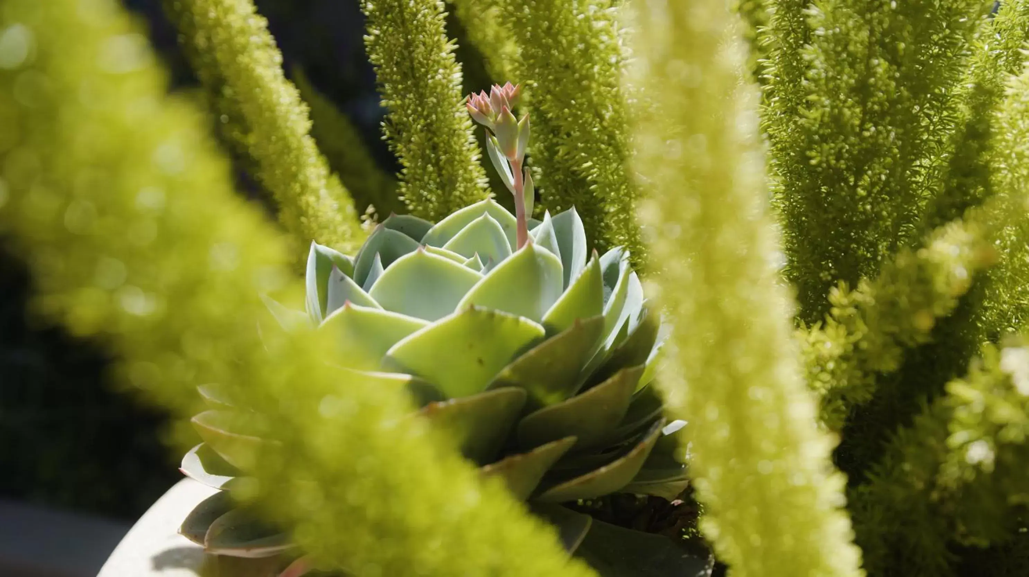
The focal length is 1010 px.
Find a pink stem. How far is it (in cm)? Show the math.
Location: (520, 204)
Endpoints: (515, 158), (523, 246)
Size in the image = √((523 − 515)² + (246 − 158)²) = 88 px
Real size ≈ 3.2 cm
Depth = focal length × real size ÷ size in the image = 1010 × 3.2 ÷ 88 = 36.7 cm
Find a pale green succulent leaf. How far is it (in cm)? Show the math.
Location: (463, 350)
Endpoints: (385, 368), (543, 331)
Size in the image = √((543 − 385)² + (368 − 331)²) = 162 px
Real size ≈ 5.4 cm
Depth = focal length × real size ÷ size in the image = 1010 × 5.4 ÷ 162 = 33.7 cm
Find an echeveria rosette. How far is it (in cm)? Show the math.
Location: (482, 364)
Endpoints: (207, 393), (656, 352)
Size in the image = √((656 − 207)² + (393 − 352)²) = 451 px
Real size ≈ 15.6 cm
Depth = focal length × real size ÷ size in the image = 1010 × 15.6 ÷ 451 = 34.9 cm
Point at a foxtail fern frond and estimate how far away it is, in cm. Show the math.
Location: (888, 317)
Endpoints: (814, 389), (978, 226)
Size in the image = √((978 − 814)² + (389 − 226)²) = 231 px
Real size ≈ 7.2 cm
Depth = focal length × real size ÷ size in the image = 1010 × 7.2 ÷ 231 = 31.5 cm
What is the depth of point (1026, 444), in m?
0.272
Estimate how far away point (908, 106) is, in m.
0.359
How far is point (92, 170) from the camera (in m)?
0.183
